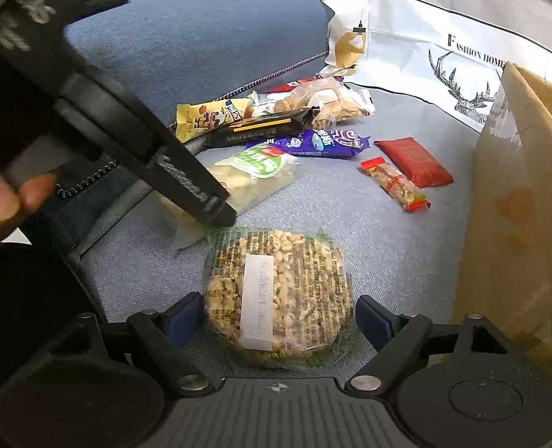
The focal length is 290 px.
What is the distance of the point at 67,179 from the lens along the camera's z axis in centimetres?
17.2

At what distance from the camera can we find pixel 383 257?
0.192 m

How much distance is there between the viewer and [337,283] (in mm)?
132

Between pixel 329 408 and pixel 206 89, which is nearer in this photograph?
pixel 329 408

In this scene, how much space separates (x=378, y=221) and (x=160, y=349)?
185 millimetres

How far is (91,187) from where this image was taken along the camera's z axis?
19.3cm

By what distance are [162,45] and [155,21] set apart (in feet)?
0.091

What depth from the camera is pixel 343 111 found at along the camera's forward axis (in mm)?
295

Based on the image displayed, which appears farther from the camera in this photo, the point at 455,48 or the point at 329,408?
the point at 455,48

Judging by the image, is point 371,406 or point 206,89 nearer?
point 371,406

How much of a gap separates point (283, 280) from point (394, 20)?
551mm

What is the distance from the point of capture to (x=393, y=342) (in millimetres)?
73

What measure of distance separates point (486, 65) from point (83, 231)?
0.652 meters

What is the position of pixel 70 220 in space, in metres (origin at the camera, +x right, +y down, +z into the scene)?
(-0.155, -0.004, 0.182)

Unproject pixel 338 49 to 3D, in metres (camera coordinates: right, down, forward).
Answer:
(0.115, -0.328, 0.472)

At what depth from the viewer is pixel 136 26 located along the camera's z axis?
0.183m

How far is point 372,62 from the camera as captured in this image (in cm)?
47.9

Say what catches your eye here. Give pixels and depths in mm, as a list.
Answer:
- round puffed-grain cake (279,291): 123 mm
